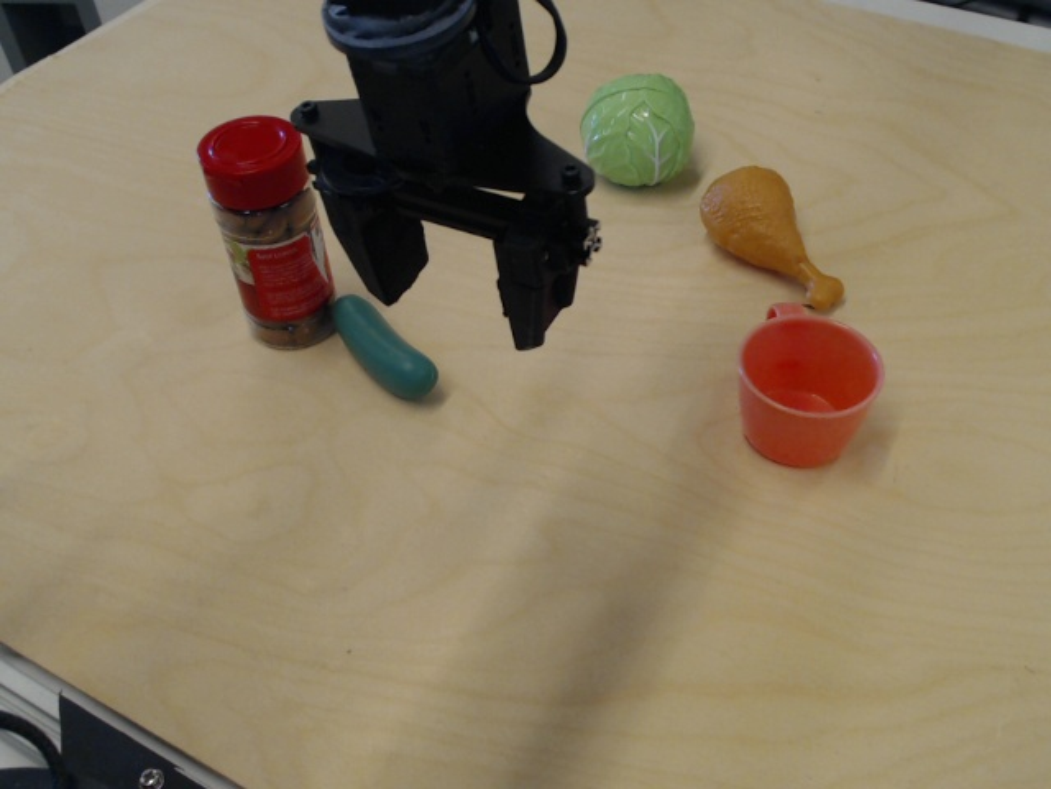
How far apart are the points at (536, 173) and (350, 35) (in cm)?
6.1
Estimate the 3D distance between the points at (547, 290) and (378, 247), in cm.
6.5
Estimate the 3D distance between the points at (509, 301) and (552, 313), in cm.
2.7
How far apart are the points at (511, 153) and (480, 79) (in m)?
0.022
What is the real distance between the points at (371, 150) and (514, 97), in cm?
4.5
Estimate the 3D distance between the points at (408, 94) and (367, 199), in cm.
5.7
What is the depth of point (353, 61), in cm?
26.2
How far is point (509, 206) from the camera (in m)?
0.294
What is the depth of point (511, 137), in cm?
28.5
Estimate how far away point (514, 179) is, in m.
0.273
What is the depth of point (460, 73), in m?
0.263
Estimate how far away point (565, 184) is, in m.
0.269
